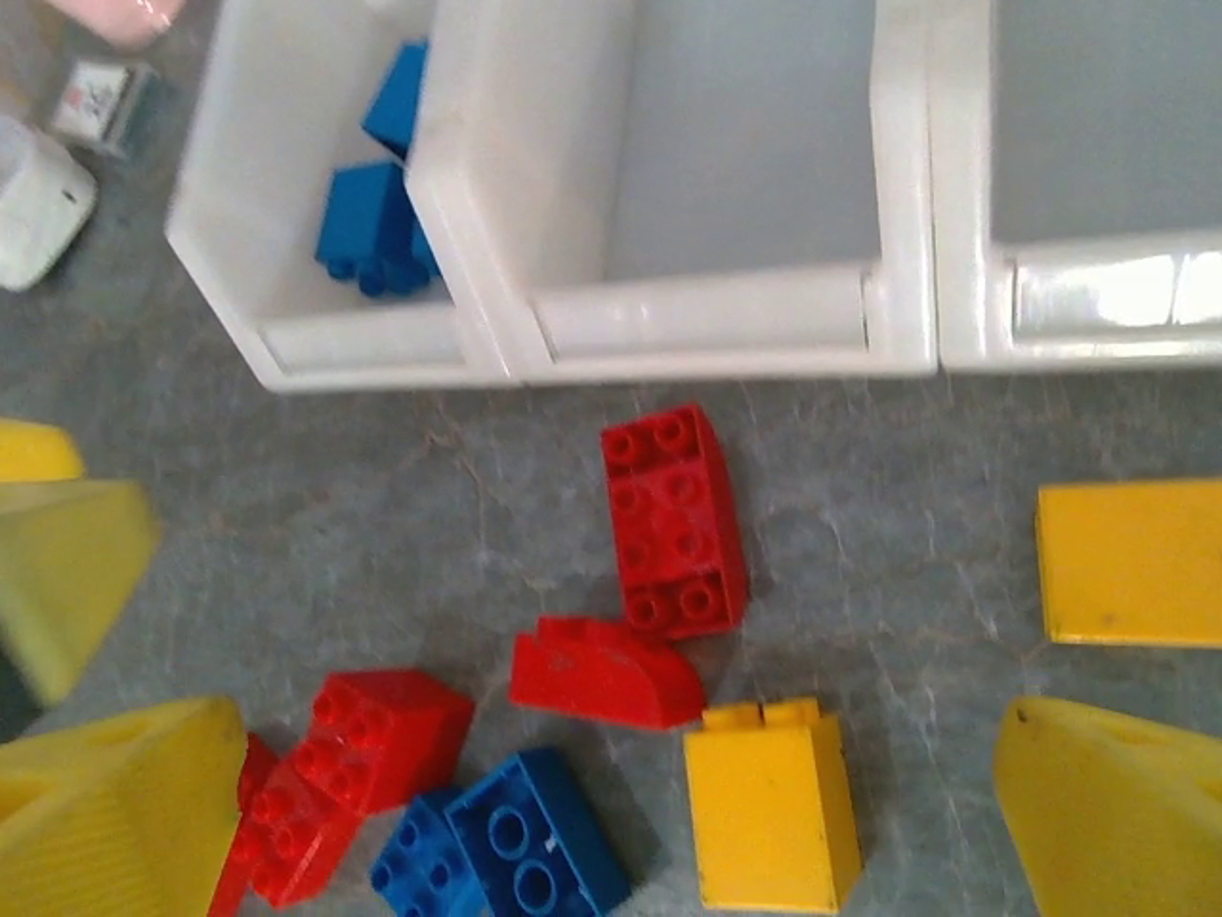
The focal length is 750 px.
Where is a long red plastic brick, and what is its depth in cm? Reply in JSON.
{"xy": [388, 730], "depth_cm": 21.6}
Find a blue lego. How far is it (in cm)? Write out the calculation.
Location: (531, 841)
Opposite edges: (479, 877), (594, 816)
Apparent span = sqrt((594 - 479)^2 + (877 - 816)^2) = 130 px
Real span ≈ 3.6 cm
Depth = focal length * real span / apparent span = 750 * 3.6 / 130 = 20.8 cm
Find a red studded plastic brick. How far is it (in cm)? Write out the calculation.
Location: (669, 478)
Opposite edges: (657, 414), (692, 635)
Apparent span = sqrt((692 - 657)^2 + (635 - 414)^2) = 224 px
Real span ≈ 6.2 cm
Depth = focal length * real span / apparent span = 750 * 6.2 / 224 = 20.8 cm
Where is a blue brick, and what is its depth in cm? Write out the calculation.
Location: (388, 123)
Opposite edges: (383, 143), (416, 45)
Apparent span = sqrt((416 - 383)^2 + (143 - 45)^2) = 103 px
Real span ≈ 4.0 cm
Depth = focal length * real span / apparent span = 750 * 4.0 / 103 = 29.1 cm
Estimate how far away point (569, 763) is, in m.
0.228
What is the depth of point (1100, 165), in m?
0.193
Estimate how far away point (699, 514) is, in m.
0.207
